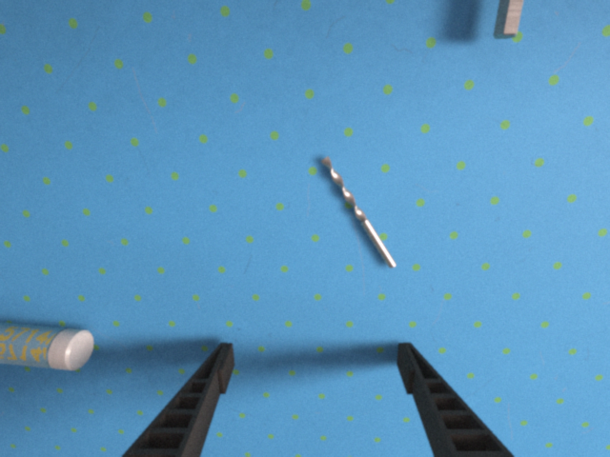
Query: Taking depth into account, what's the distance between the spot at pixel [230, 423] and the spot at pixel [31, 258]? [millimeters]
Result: About 118 millimeters
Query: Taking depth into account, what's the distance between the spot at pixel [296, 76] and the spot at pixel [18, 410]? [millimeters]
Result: About 215 millimeters
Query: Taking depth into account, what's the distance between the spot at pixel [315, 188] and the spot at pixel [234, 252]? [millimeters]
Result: About 42 millimeters
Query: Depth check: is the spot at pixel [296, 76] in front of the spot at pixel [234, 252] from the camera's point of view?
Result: Yes
